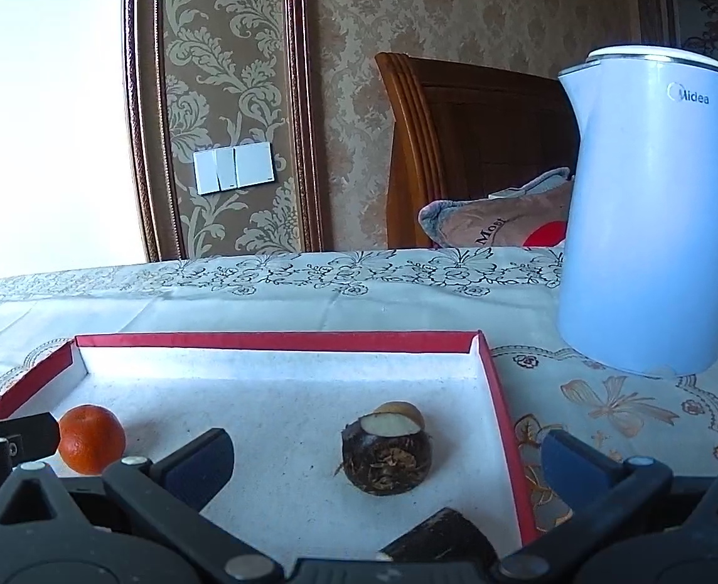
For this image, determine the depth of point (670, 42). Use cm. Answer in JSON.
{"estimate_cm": 239.2}

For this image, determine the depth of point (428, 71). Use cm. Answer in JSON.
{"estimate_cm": 118.8}

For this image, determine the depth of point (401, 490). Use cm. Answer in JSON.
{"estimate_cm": 20.8}

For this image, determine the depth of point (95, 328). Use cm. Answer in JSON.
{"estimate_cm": 43.3}

